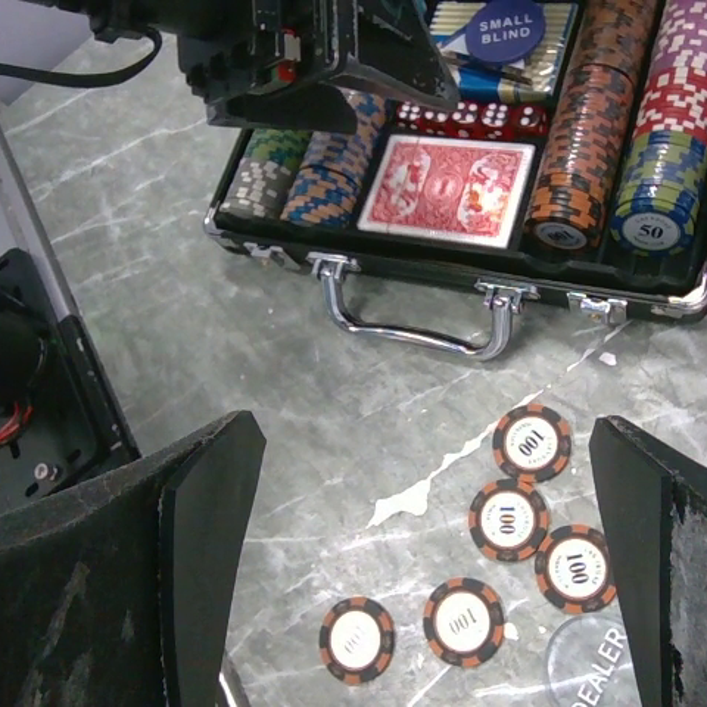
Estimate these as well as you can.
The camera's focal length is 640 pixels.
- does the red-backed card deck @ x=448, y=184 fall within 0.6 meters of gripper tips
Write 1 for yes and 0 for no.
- 1
